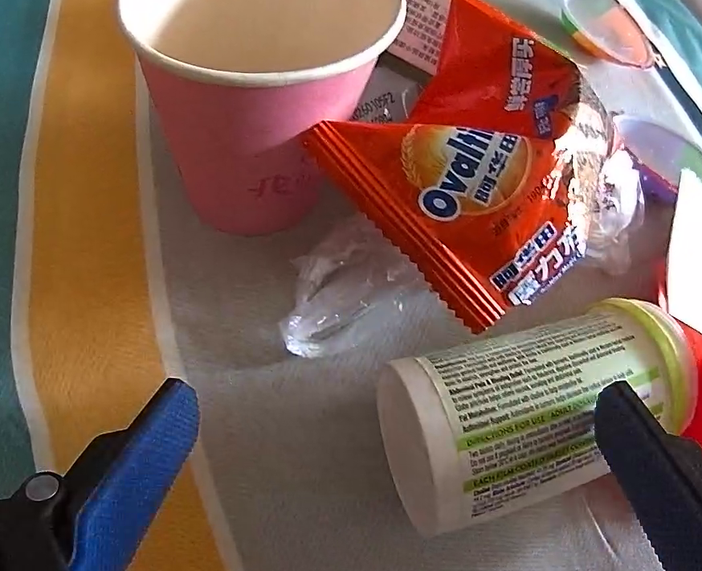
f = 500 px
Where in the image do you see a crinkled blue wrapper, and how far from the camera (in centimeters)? Crinkled blue wrapper not visible
Point to a green lid. (x=676, y=353)
Locate the pink paper cup and estimate the distance from the camera (centimeters). (x=263, y=82), 9.1 cm
Which object has the greater depth, the spot at pixel (x=601, y=80) or the spot at pixel (x=578, y=477)? The spot at pixel (x=601, y=80)
